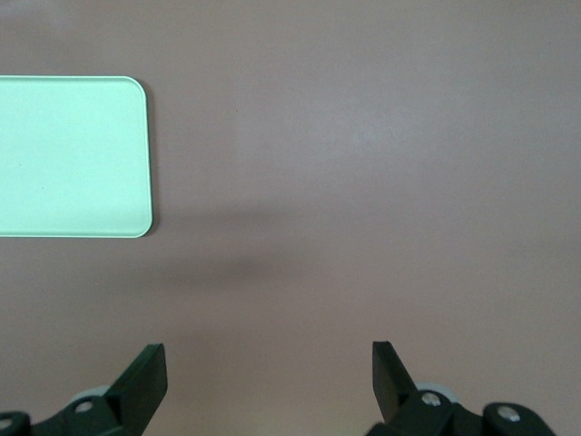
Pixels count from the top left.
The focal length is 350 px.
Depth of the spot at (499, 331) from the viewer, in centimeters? 62 centimeters from the camera.
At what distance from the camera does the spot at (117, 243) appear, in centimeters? Around 62 centimeters.
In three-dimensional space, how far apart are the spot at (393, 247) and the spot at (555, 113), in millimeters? About 337 millimeters.
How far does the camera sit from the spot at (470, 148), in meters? Close to 0.58 meters.
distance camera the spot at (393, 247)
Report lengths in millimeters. I'd estimate 605 millimeters.
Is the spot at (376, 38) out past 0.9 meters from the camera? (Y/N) N.
